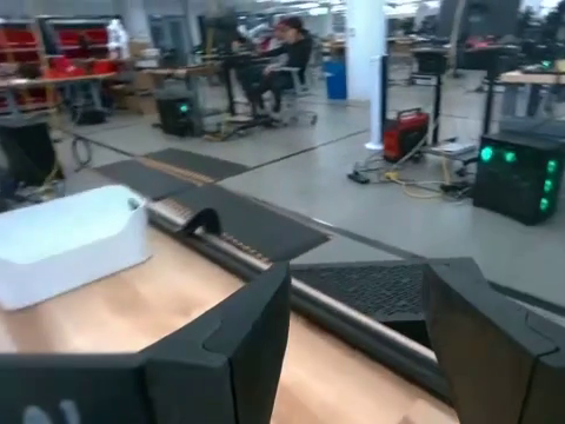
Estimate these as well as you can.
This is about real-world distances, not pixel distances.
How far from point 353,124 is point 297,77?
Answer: 35.7 in
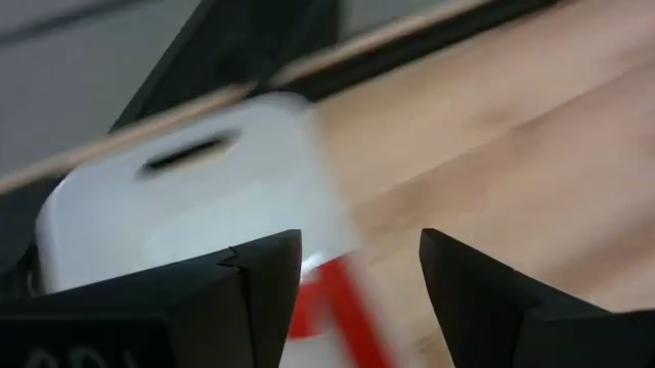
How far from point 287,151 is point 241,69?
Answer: 5.0 in
